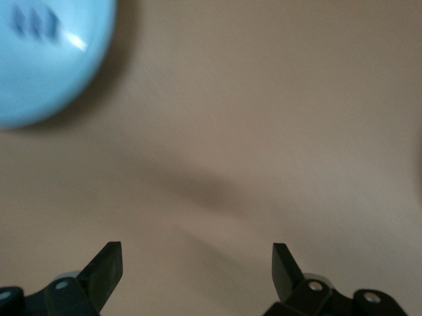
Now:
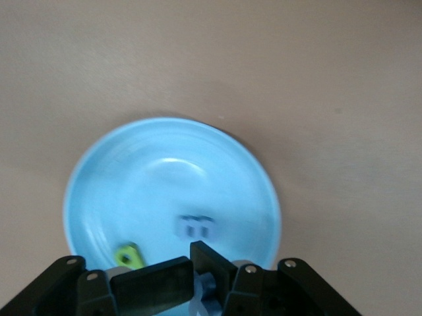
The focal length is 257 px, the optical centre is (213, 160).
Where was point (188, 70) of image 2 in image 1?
out of view
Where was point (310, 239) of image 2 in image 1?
[172, 64]
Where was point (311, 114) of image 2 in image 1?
out of view
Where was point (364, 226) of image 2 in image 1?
[240, 55]
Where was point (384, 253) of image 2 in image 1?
[263, 96]
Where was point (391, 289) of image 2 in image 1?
[270, 147]
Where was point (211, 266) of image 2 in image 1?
on the gripper
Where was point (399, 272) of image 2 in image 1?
[281, 125]
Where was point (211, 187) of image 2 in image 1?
out of view
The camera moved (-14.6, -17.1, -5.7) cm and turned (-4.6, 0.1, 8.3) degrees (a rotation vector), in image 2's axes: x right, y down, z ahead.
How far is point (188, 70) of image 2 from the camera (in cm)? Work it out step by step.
Same point in image 1: out of view, so can't triangulate
Depth by eye ≈ 23.5 cm
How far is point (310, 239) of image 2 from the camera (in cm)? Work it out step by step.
Same point in image 1: (172, 64)
Lens distortion: small
Without the rotation = (172, 64) rotated by (4.6, -0.1, -8.3) degrees = (155, 47)
Disparity in y = 47 - 239 = -192 px
Pixels from centre = 47 - 160 = -113 px
Depth = (focal length * move down - pixels from centre * move ahead) / disparity = (257 * (-17.1) - (-113) * (-5.7)) / (-192) = (-4394.7 - 644.1) / (-192) = -5038.8 / (-192) = 26.2 cm
